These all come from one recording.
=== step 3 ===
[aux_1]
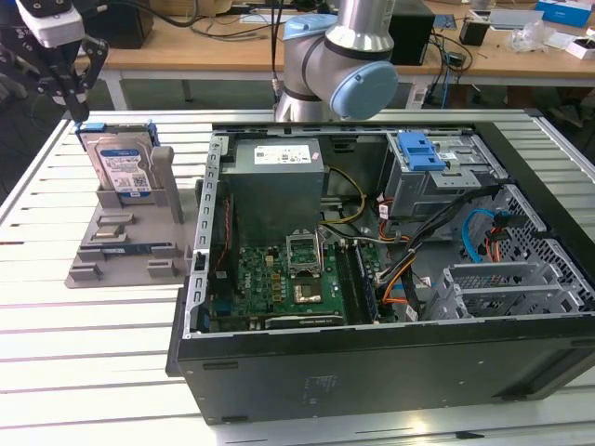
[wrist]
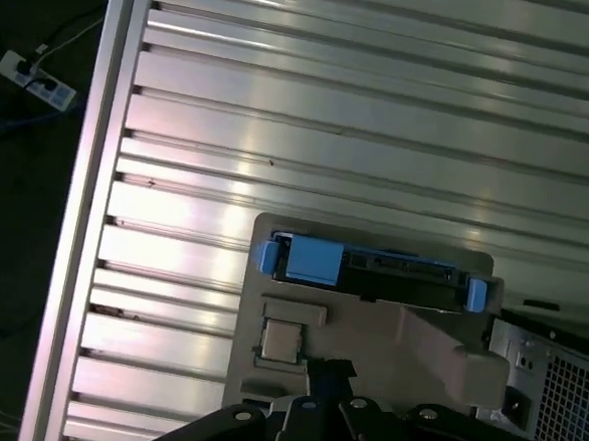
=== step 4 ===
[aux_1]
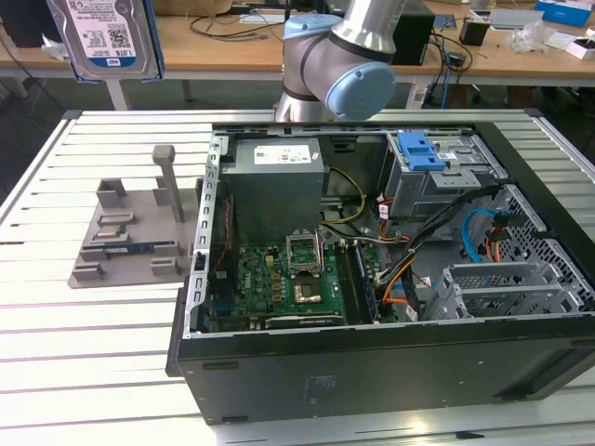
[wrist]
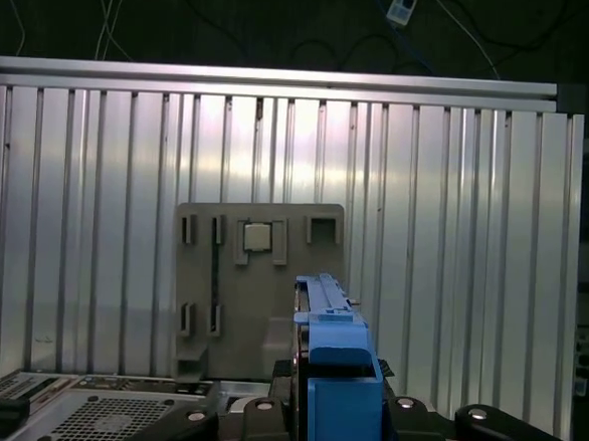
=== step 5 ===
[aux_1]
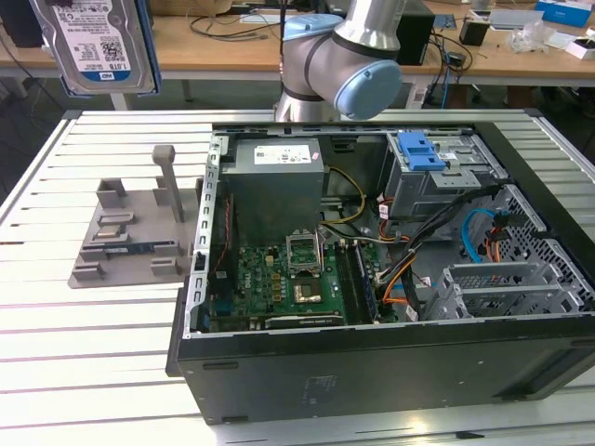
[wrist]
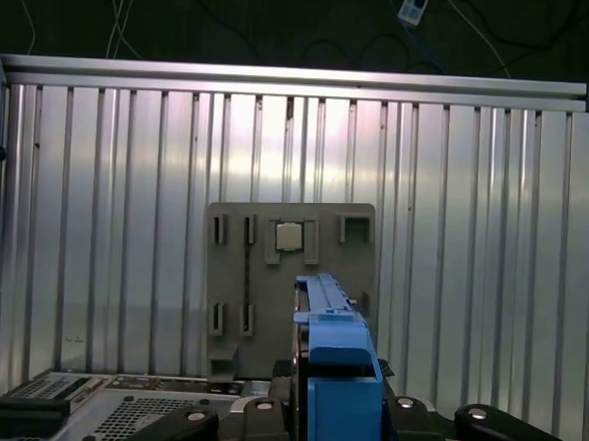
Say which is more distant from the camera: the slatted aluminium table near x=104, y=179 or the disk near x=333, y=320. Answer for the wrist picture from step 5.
The slatted aluminium table.
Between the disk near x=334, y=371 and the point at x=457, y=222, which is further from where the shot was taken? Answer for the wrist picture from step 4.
The point at x=457, y=222.
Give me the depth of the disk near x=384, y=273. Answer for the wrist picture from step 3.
Around 20.3 cm.
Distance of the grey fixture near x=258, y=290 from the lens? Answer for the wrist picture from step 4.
Around 49.3 cm.
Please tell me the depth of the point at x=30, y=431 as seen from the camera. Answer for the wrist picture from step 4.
Around 35.8 cm.
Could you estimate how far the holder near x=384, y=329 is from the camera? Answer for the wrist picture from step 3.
Around 34.8 cm.
